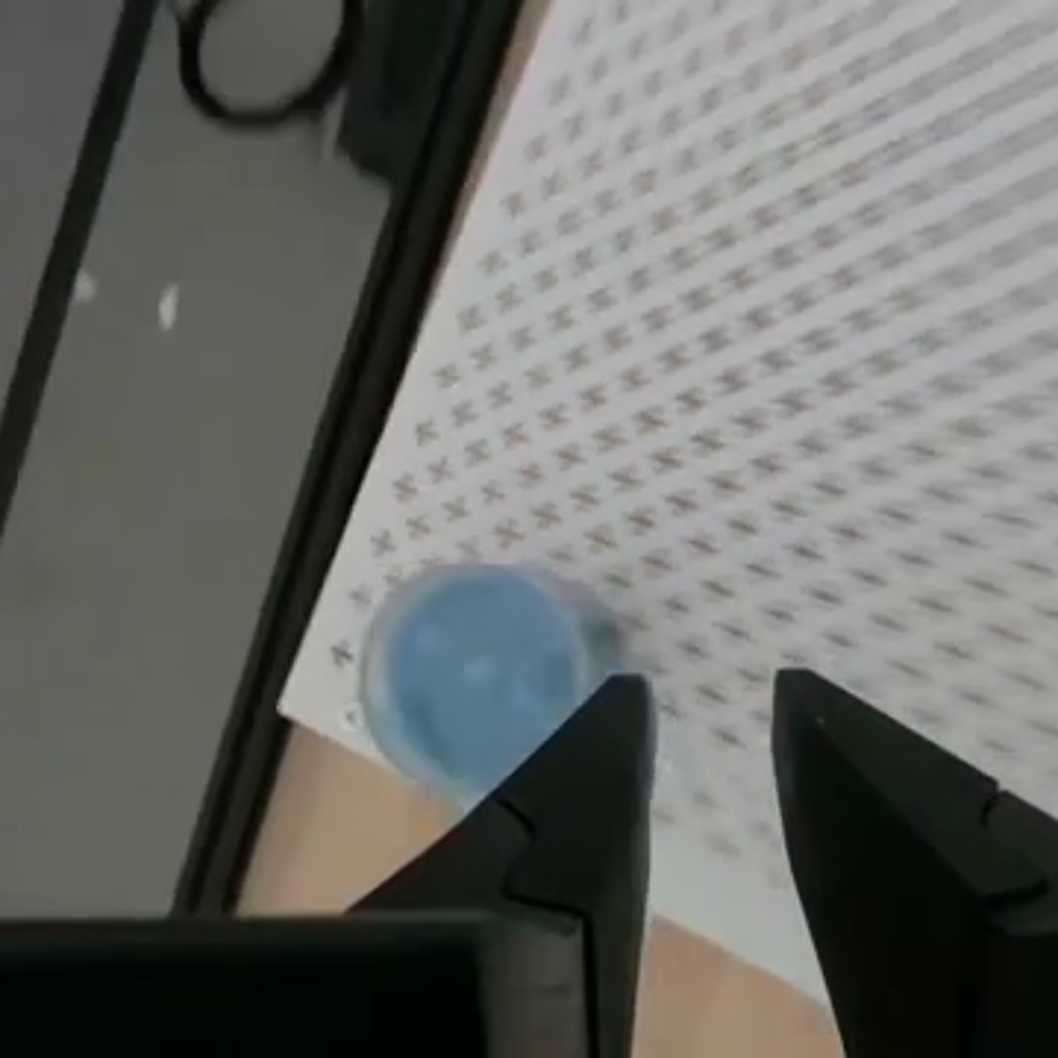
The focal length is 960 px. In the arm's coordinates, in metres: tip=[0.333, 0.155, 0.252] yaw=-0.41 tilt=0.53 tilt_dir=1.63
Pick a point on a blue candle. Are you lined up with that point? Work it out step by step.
Blue candle: pixel (465, 662)
Where the gripper would land: (790, 678)
Error right in the picture: about -0.065 m
Error up in the picture: about 0.004 m
Picture right, in the arm's axes = (cos(yaw), sin(yaw)) = (cos(-0.41), sin(-0.41)) = (0.917, -0.399)
Picture up, in the arm's axes = (-sin(yaw), cos(yaw)) = (0.399, 0.917)
Move = error right * picture right + error up * picture up = -0.065 * (0.917, -0.399) + 0.004 * (0.399, 0.917) = (-0.058, 0.030) m
Target = tip + move = (0.333, 0.155) + (-0.058, 0.030) = (0.275, 0.185) m
Distance to move = sqrt((-0.058)^2 + 0.030^2) = 0.065 m
Lined up (within 0.02 m)? 0.065 >= 0.02, so no
